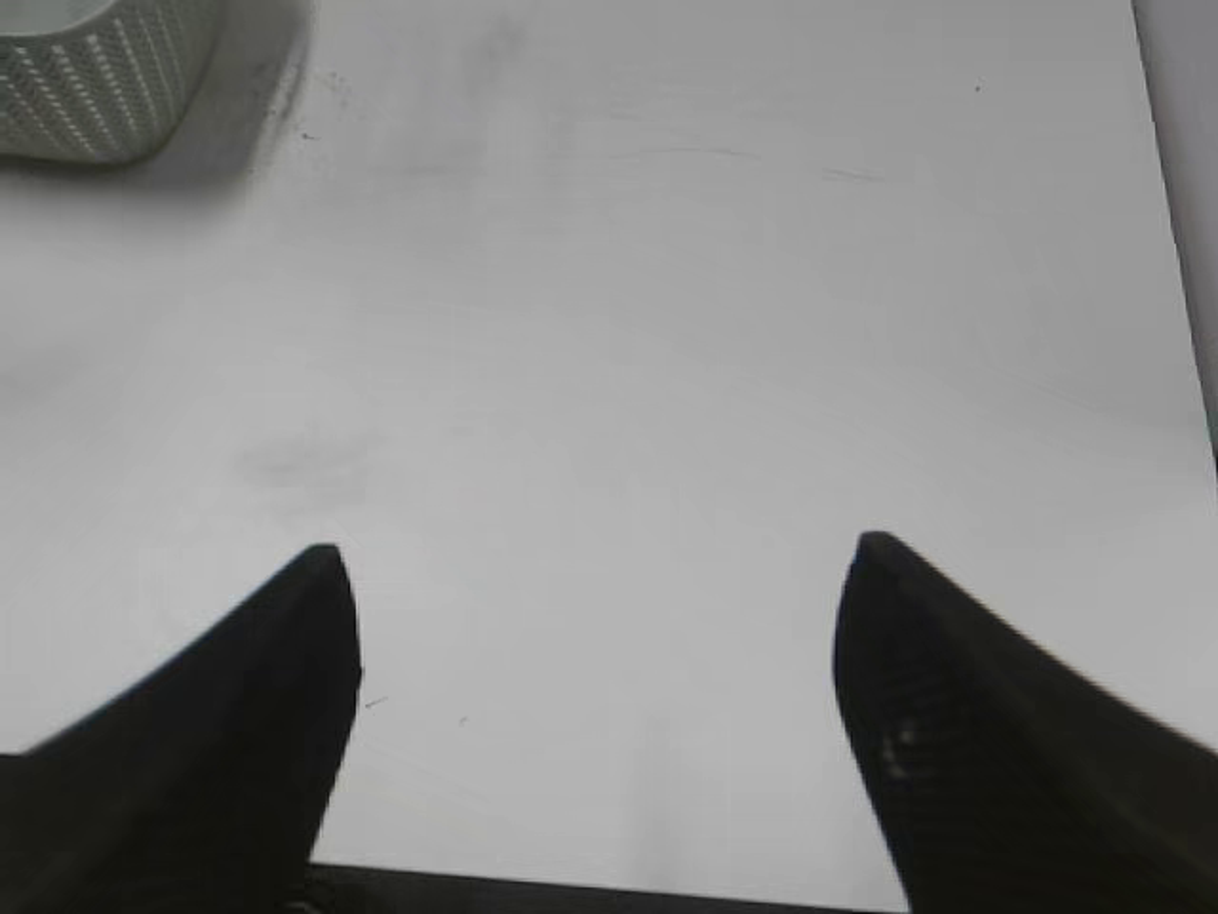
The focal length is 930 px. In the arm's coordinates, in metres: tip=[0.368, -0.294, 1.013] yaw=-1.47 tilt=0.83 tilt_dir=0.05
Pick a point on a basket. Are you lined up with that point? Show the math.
Basket: at (99, 75)
Where the gripper would land if lowered straight down: (557, 751)
Gap right in the image ≈ -0.171 m
Gap up in the image ≈ 0.229 m
Image right, in the arm's axes = (cos(yaw), sin(yaw)) = (cos(-1.47), sin(-1.47)) = (0.101, -0.995)
Image up, in the arm's axes = (-sin(yaw), cos(yaw)) = (0.995, 0.101)
Move = gap right · image right + gap up · image up = -0.171 · (0.101, -0.995) + 0.229 · (0.995, 0.101) = (0.211, 0.193) m
Goal = tip + move = (0.368, -0.294) + (0.211, 0.193) = (0.579, -0.101) m
Length of the move = √(0.211² + 0.193²) = 0.286 m
Lined up (within 0.02 m)? 0.286 ≥ 0.02, so no
